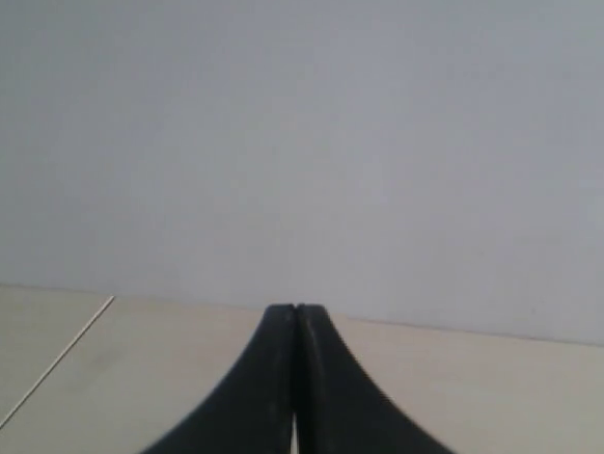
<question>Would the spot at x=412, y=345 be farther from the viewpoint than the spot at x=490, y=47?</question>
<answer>yes</answer>
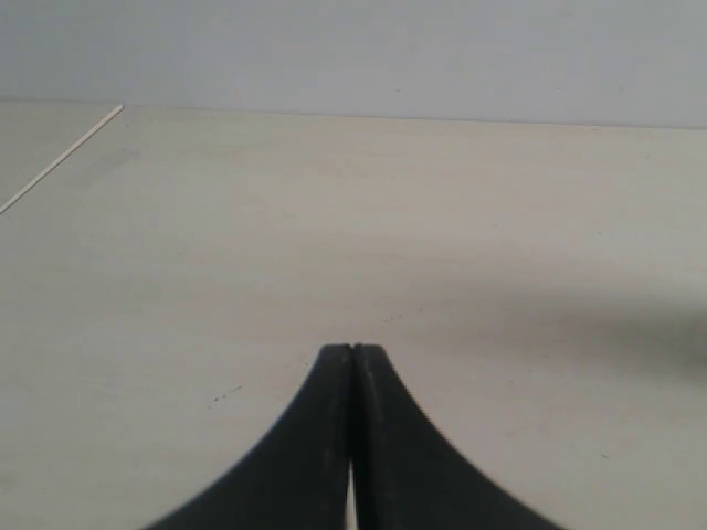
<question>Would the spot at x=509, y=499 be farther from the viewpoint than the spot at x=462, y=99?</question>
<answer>no</answer>
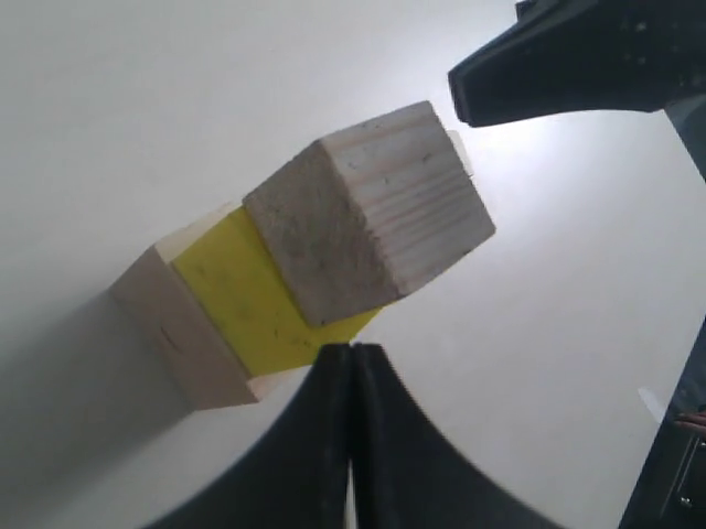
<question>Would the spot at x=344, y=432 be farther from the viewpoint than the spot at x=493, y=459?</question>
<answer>no</answer>
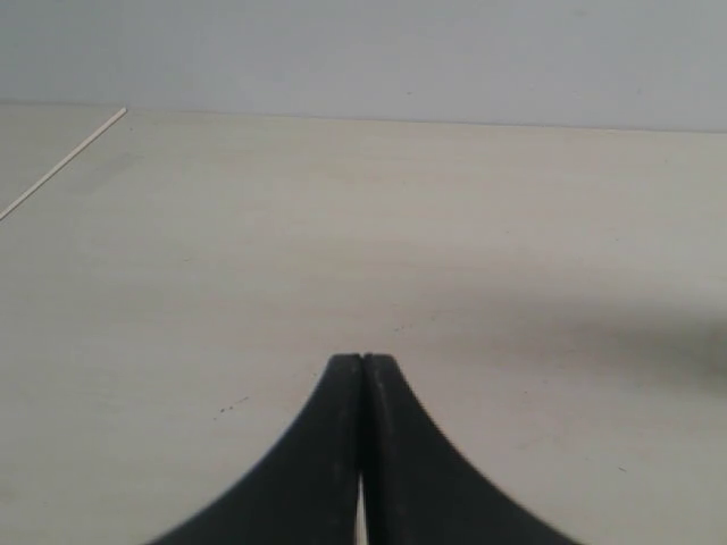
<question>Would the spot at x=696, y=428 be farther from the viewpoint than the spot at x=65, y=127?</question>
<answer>no</answer>
